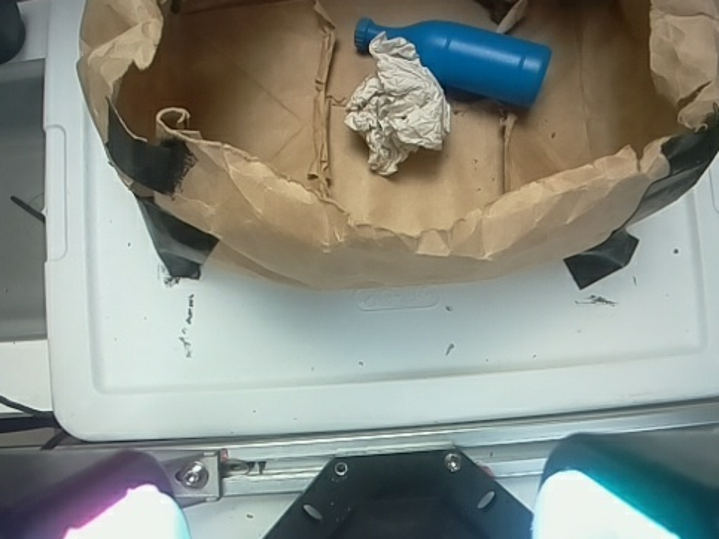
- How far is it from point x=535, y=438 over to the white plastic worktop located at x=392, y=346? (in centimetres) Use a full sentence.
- Taking depth into account, point x=535, y=438 and the white plastic worktop located at x=392, y=346 are 9.8 centimeters apart.
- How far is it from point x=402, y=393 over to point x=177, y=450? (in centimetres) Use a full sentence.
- Taking depth into account, point x=402, y=393 and point x=177, y=450 are 13.4 centimeters apart.
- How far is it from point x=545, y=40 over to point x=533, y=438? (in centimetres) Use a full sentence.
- Taking depth into account, point x=545, y=40 and point x=533, y=438 are 23.2 centimeters apart.
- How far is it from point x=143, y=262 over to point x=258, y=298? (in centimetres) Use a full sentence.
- Taking depth into account, point x=143, y=262 and point x=258, y=298 are 7.3 centimeters apart.
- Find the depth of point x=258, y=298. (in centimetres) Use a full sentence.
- In camera coordinates, point x=258, y=298 has a depth of 28.3 centimeters.
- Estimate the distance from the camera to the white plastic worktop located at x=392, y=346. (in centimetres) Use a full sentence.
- The white plastic worktop located at x=392, y=346 is at a depth of 28.1 centimeters.
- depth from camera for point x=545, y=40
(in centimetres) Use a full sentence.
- From the lens, point x=545, y=40 is about 29.5 centimeters away.
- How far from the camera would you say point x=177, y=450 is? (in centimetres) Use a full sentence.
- The z-distance from the camera to point x=177, y=450 is 27.1 centimeters.
